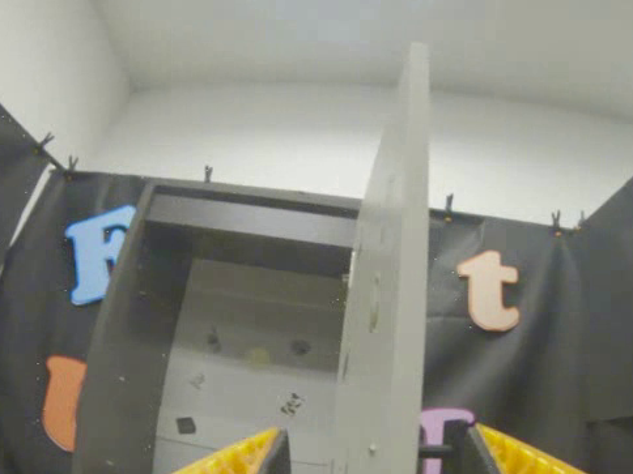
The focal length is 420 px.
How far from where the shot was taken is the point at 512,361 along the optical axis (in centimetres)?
99.1

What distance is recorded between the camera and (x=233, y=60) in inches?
77.32

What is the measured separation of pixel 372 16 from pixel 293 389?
5.559 feet

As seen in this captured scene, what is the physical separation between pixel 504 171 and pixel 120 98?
77.84 inches

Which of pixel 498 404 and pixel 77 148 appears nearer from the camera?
pixel 498 404

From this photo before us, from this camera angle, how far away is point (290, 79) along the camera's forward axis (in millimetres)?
2062

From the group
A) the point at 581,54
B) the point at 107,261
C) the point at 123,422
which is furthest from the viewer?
the point at 581,54

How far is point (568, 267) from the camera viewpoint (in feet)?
3.700

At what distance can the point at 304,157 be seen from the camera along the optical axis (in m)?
1.749

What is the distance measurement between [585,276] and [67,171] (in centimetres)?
177.4

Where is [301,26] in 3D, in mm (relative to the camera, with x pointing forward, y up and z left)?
(1708, 1110, 102)

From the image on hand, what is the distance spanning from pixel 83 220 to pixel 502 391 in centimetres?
136.8

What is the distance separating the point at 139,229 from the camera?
64.5 centimetres

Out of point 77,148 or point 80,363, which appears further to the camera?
point 77,148

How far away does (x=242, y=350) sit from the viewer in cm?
80.6

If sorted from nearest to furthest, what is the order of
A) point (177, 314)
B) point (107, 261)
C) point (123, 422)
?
point (123, 422)
point (177, 314)
point (107, 261)

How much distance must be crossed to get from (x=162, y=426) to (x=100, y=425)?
23.9cm

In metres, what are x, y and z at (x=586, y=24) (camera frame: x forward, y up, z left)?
(1.323, 1.118, -1.123)

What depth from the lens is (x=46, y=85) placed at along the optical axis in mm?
1422

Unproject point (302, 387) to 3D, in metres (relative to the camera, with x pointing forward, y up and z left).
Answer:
(0.764, -0.329, 0.033)

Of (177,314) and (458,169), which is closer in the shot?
(177,314)

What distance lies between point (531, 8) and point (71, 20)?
2.021 metres

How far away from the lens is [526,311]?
3.501 ft
